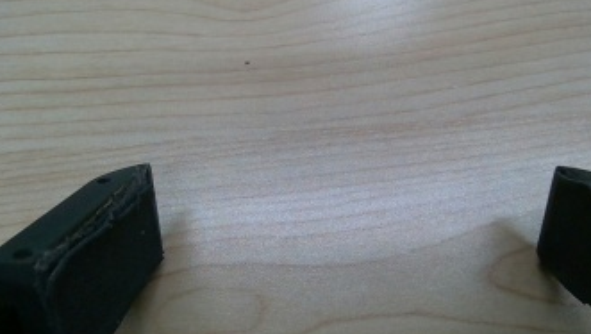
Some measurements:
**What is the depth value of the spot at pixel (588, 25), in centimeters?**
approx. 12.2 cm

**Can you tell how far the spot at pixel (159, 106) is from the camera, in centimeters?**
approx. 11.4 cm

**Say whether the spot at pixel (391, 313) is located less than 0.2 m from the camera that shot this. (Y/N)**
Y

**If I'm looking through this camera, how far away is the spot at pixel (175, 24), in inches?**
approx. 5.0 in

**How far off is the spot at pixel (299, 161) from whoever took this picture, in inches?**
approx. 4.1 in

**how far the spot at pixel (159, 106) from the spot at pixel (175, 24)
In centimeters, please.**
approx. 3.2 cm

